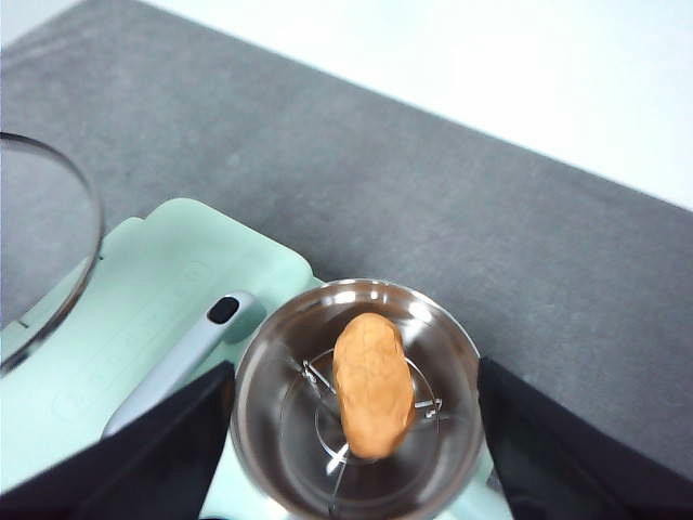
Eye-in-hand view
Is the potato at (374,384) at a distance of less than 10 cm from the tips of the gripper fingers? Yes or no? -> no
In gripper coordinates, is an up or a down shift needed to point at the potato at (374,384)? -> down
